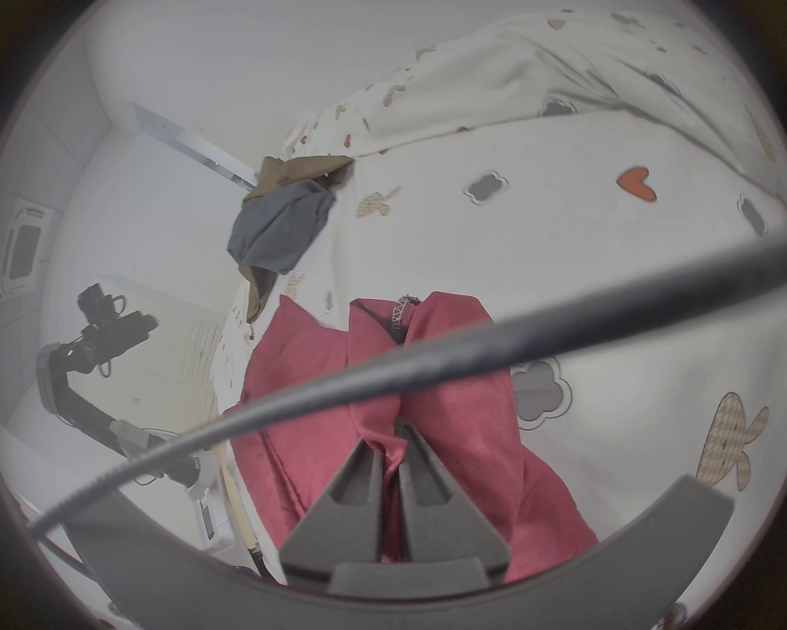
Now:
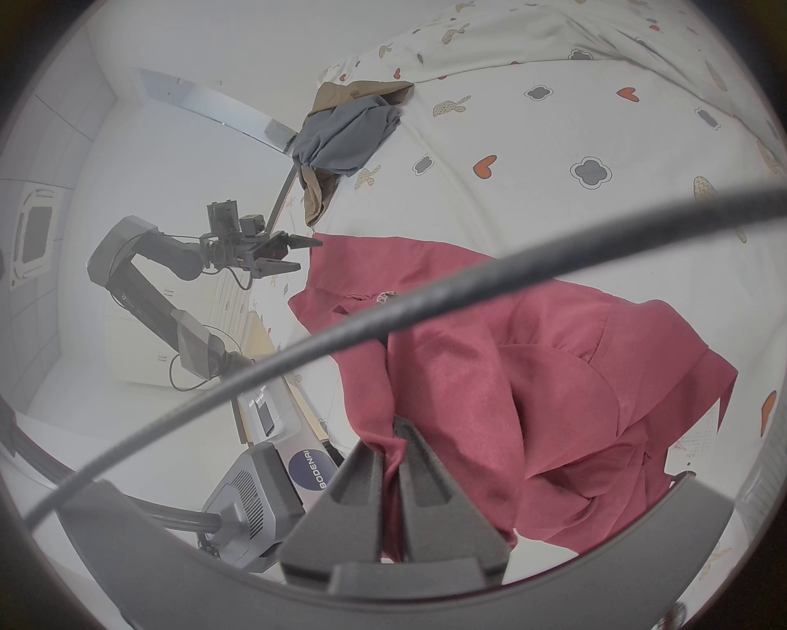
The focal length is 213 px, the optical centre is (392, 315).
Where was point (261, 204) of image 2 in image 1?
hidden
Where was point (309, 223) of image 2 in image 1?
[249, 320]
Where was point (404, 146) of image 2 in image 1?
[325, 255]
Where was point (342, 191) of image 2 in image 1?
[276, 291]
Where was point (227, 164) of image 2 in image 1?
[210, 210]
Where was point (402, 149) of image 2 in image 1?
[323, 259]
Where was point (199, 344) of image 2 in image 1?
[145, 449]
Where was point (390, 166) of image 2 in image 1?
[310, 281]
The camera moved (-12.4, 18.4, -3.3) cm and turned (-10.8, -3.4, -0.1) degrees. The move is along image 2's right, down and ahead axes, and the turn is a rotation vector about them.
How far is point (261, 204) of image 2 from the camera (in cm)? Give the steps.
Match in image 1: hidden, so can't triangulate
Estimated depth ≈ 229.2 cm
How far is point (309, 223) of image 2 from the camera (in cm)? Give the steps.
Match in image 1: (249, 320)
Lens distortion: too large to triangulate
Estimated depth ≈ 58.2 cm
